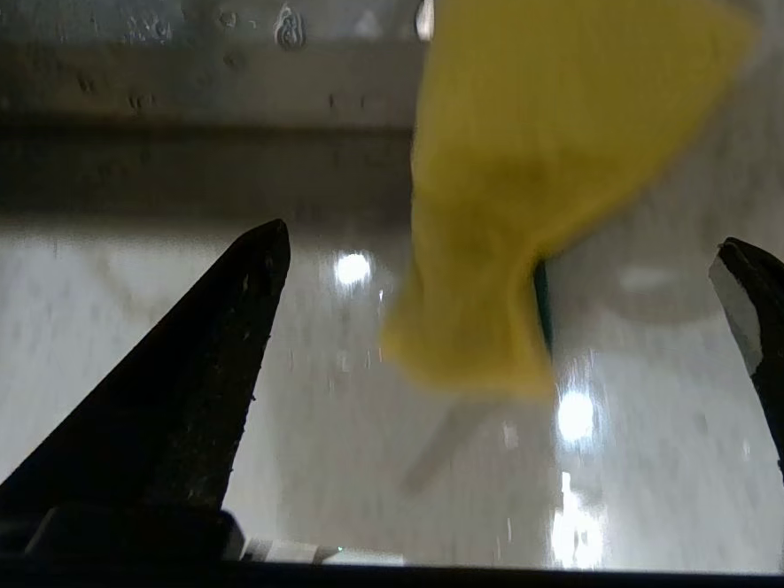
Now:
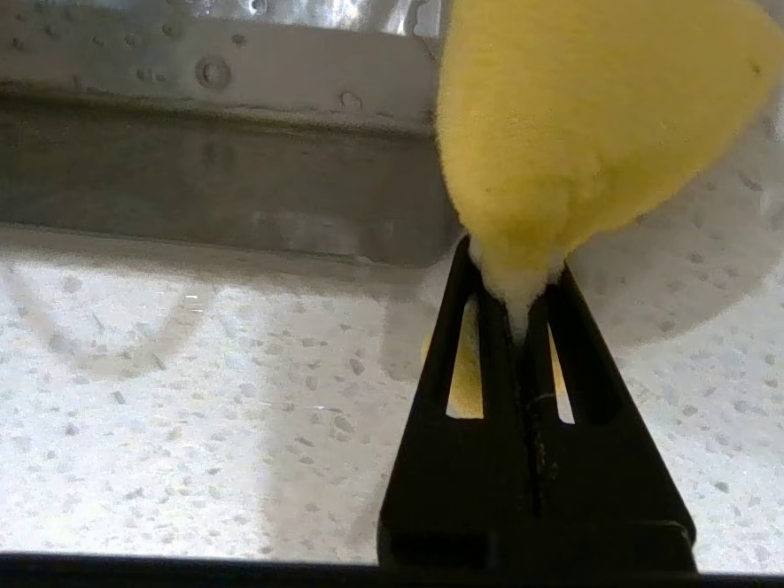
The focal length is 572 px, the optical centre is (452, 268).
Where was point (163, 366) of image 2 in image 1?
hidden
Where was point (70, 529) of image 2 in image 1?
hidden
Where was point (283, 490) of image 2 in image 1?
[294, 440]
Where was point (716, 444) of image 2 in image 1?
[690, 380]
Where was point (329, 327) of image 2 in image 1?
[320, 284]
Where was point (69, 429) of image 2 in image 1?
hidden
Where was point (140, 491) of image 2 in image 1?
hidden
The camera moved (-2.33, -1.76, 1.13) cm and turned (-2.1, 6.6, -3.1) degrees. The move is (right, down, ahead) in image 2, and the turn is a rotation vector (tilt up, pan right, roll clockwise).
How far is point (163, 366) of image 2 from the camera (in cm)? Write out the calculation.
In image 1: hidden, so can't triangulate
Depth by eye ~ 14.1 cm
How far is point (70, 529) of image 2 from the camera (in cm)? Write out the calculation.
In image 1: hidden, so can't triangulate
Depth by eye ~ 15.9 cm
